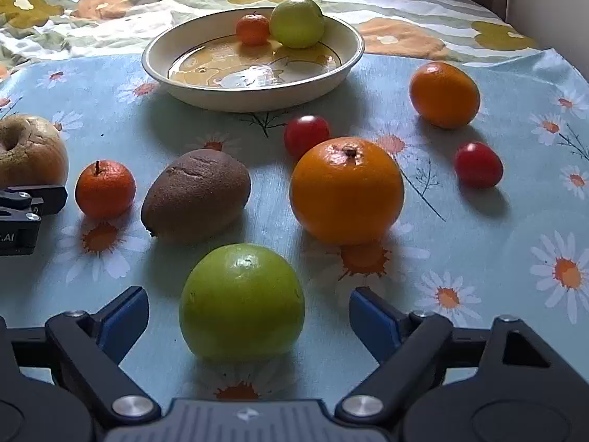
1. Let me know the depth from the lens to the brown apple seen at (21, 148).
21.0 cm.
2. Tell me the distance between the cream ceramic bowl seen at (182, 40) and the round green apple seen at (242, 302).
33.9 cm.
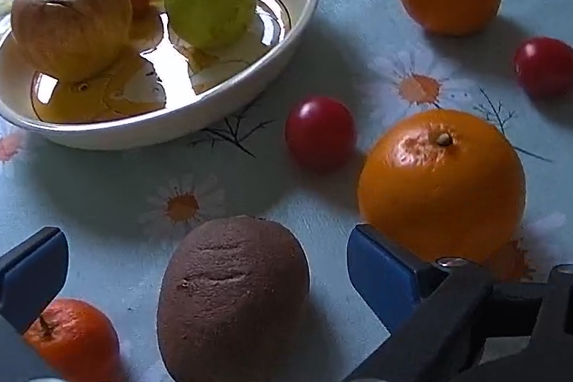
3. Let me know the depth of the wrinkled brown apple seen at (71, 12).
28.1 cm.
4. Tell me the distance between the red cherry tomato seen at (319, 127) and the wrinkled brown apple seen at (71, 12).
14.5 cm.
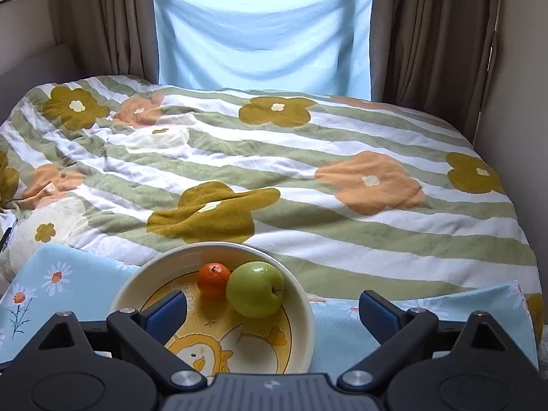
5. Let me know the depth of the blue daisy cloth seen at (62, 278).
31.5 cm.
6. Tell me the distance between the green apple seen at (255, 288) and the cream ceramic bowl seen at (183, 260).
10.0 cm.
